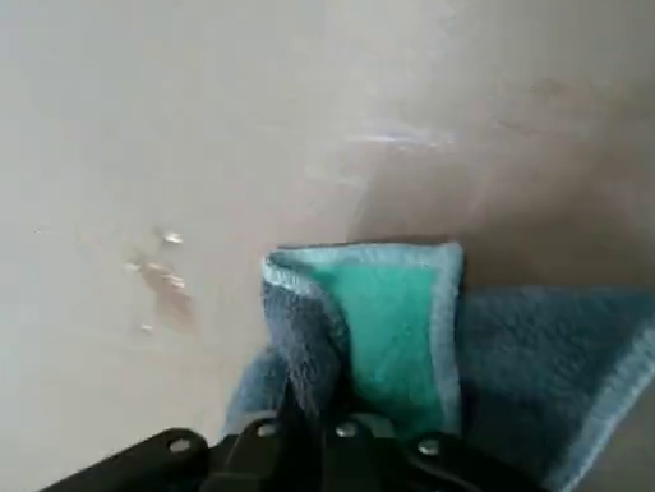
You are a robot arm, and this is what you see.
<question>I'd like the distance from the camera to the point at (x=208, y=437).
Options: 0.47 metres | 0.23 metres</question>
<answer>0.23 metres</answer>
<question>0.22 metres — is the point at (x=364, y=157) closer than that to the camera?
Options: Yes | No</question>
<answer>Yes</answer>
<question>How far from the camera would you say the dark cloth at pixel (x=538, y=363) is?
Options: 0.18 metres | 0.12 metres</question>
<answer>0.12 metres</answer>
<question>Quick one: depth of the point at (x=549, y=93)?
Options: 0.05 metres | 0.10 metres</question>
<answer>0.10 metres</answer>
